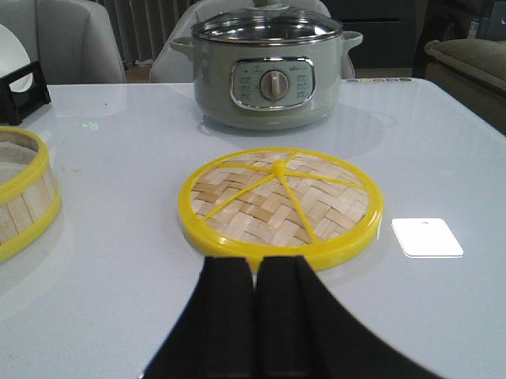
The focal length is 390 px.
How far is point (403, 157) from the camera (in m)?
0.542
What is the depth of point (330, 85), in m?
0.602
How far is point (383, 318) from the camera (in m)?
0.306
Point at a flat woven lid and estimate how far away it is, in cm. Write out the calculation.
Pixel: (281, 204)
Opposite edges: (178, 209), (383, 209)
Size in pixels = 383 - 178 = 205 px
True size ≈ 21.3 cm
Distance from the camera = focal length × true size / size in pixels = 390 × 21.3 / 205 = 40.5 cm
